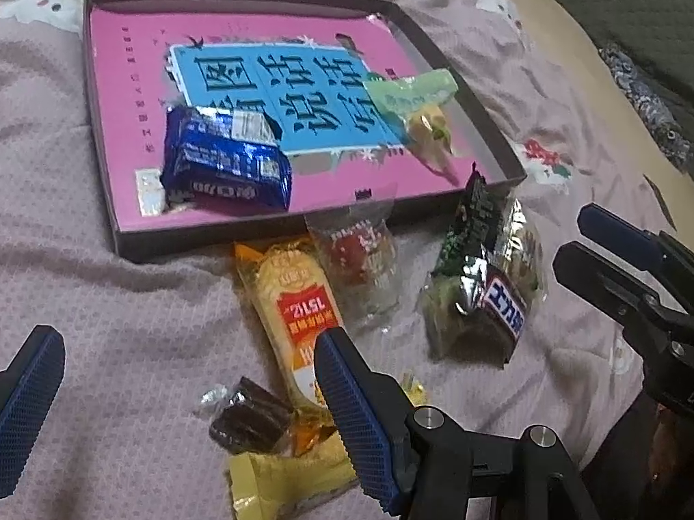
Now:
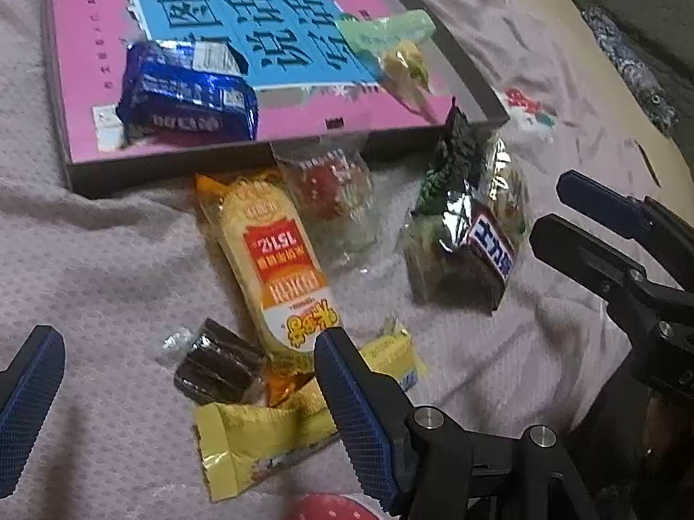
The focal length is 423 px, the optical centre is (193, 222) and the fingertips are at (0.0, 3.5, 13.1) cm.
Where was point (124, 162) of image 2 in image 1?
[168, 231]
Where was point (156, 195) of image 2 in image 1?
[197, 261]
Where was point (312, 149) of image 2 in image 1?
[342, 220]
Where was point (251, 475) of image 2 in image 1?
[277, 518]
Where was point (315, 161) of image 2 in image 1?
[344, 232]
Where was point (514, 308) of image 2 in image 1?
[525, 360]
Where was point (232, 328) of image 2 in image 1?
[264, 385]
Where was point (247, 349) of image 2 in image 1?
[278, 405]
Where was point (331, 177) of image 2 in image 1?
[359, 246]
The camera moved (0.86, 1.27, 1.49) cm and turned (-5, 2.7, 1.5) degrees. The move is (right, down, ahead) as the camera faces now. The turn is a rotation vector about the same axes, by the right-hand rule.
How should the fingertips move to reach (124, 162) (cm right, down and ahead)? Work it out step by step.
In image 1: (168, 231)
Lens distortion: small
With the camera's turn undone = (168, 231) rotated by (5, -2.7, -1.5) degrees = (148, 195)
Shift in y = 195 - 162 = 33 px
Pixels from centre = 195 - 222 = -27 px
Depth = (focal length × move down - pixels from centre × move ahead) / shift = (423 × 1.27 - (-27) × 1.49) / 33 = (537.21 - (-40.23)) / 33 = 577.44 / 33 = 17.5 cm
Right of the camera = (x - centre x) × depth / focal length = (124 - 193) × 17.5 / 423 = -2.9 cm
Down from the camera = (y - centre y) × depth / focal length = (162 - 222) × 17.5 / 423 = -2.5 cm
Offset = (right, down, depth) - fingertips = (-2.9, -2.5, 17.5) - (0.0, 3.5, 13.1) = (-2.9, -6.0, 4.4) cm
Between the fingers? no
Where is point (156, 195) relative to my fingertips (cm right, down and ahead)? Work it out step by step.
In image 1: (197, 261)
Lens distortion: small
With the camera's turn undone = (197, 261) rotated by (5, -2.7, -1.5) degrees = (178, 224)
Shift in y = 224 - 195 = 29 px
Pixels from centre = 224 - 222 = 2 px
Depth = (focal length × move down - pixels from centre × move ahead) / shift = (423 × 1.27 - 2 × 1.49) / 29 = (537.21 - 2.98) / 29 = 534.23 / 29 = 18.4 cm
Right of the camera = (x - centre x) × depth / focal length = (156 - 193) × 18.4 / 423 = -1.6 cm
Down from the camera = (y - centre y) × depth / focal length = (195 - 222) × 18.4 / 423 = -1.2 cm
Offset = (right, down, depth) - fingertips = (-1.6, -1.2, 18.4) - (0.0, 3.5, 13.1) = (-1.6, -4.7, 5.3) cm
Between the fingers? no
